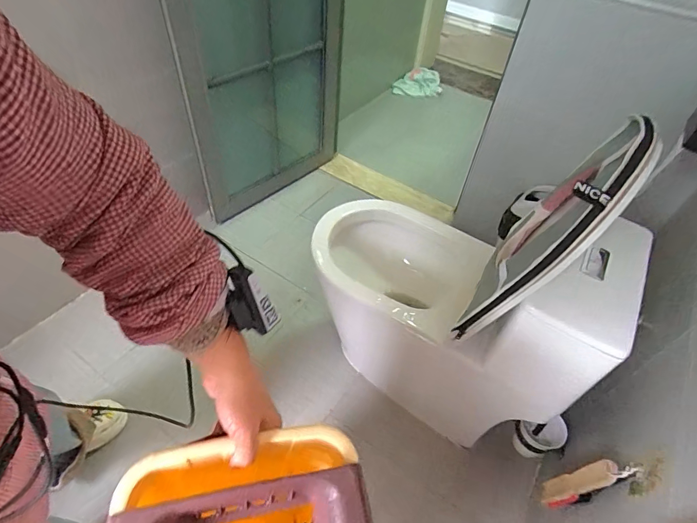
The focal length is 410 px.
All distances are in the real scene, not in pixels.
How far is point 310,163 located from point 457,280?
1.06 metres

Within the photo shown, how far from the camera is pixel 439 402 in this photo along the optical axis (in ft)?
3.33

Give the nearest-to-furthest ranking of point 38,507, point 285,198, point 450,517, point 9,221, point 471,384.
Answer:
point 9,221 → point 38,507 → point 471,384 → point 450,517 → point 285,198

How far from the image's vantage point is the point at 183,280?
334 mm

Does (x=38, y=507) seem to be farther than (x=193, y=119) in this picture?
No

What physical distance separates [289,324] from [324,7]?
1180 mm

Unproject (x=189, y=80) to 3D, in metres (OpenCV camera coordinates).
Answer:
(-0.477, -0.543, 1.219)

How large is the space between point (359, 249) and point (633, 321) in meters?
0.68

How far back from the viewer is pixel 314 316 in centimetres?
131.2

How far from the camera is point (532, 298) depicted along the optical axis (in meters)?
0.69

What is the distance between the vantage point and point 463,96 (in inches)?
88.11

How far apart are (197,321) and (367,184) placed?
1519 mm

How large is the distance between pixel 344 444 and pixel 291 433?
0.185 feet

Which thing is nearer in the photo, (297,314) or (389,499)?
(389,499)

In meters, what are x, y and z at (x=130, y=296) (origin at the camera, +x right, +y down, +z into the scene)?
(-0.178, 0.028, 0.332)

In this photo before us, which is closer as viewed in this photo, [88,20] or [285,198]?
[88,20]

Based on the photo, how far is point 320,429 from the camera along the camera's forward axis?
16.74 inches

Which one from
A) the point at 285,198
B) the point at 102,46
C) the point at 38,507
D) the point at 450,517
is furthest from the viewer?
the point at 285,198

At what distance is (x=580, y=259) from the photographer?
28.27 inches

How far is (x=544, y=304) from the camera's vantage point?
0.69 meters

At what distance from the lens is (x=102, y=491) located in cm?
102.2

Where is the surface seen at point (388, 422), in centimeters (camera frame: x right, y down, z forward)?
(11.0, 44.9, 113.0)

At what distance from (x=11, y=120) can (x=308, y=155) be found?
175.5 cm
